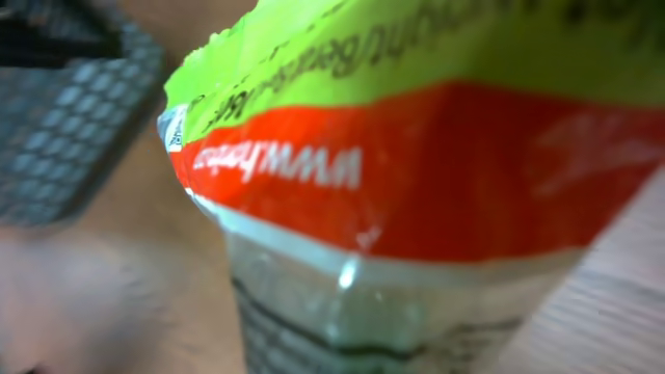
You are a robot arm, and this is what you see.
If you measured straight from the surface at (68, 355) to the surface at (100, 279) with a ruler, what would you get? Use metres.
0.110 m
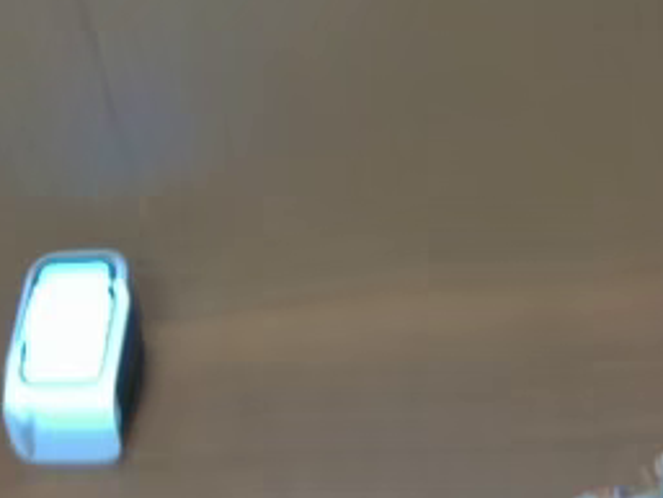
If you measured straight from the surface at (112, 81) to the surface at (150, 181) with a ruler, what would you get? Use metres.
0.095 m
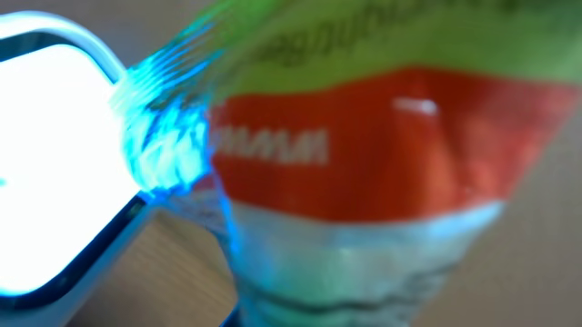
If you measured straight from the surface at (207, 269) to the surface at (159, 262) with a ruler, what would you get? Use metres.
0.059 m
